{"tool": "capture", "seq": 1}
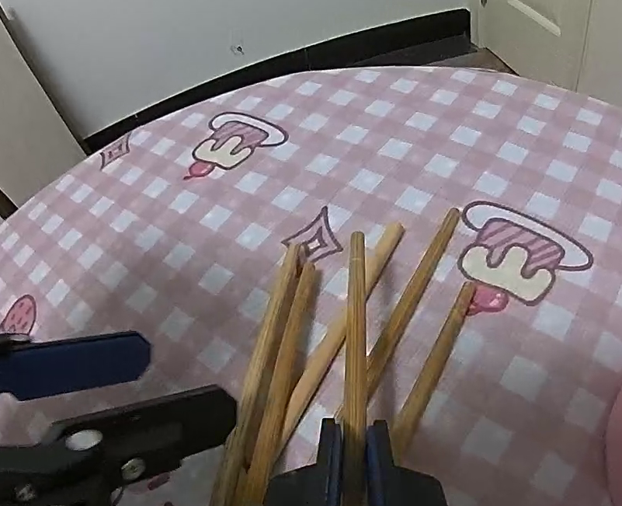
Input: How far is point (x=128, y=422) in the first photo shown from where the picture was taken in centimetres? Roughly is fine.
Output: 11 cm
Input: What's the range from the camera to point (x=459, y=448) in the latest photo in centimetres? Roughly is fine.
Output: 13 cm
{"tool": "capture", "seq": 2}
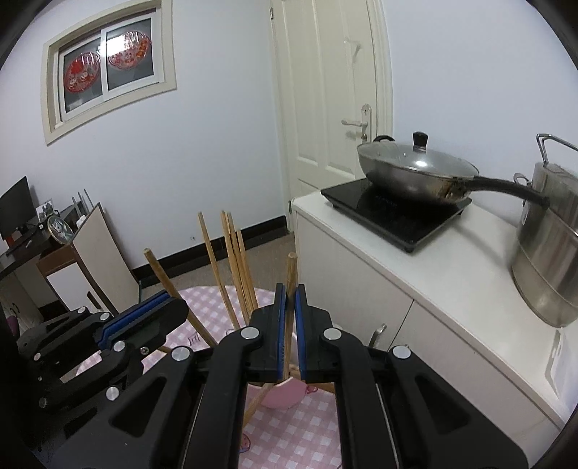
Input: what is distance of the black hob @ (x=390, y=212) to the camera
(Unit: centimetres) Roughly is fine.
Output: 43 cm
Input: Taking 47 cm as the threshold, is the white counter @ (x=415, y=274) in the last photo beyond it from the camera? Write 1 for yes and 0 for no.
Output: 0
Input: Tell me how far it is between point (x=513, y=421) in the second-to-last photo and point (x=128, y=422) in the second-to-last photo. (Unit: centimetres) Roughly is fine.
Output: 11 cm
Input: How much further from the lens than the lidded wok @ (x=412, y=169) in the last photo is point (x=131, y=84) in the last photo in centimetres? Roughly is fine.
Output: 60 cm
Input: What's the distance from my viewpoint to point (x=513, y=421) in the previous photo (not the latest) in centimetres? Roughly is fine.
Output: 13 cm
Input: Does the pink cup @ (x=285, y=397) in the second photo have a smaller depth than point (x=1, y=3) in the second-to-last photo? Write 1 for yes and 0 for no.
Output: 1
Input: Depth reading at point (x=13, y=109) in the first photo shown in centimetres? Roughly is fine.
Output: 100 cm
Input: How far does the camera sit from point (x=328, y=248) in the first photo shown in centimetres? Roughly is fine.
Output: 19 cm
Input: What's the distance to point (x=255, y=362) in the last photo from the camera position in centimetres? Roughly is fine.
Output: 7 cm
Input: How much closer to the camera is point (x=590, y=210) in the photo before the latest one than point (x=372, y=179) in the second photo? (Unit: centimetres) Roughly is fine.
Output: 31 cm
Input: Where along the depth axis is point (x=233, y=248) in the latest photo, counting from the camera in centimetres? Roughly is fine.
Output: 23 cm
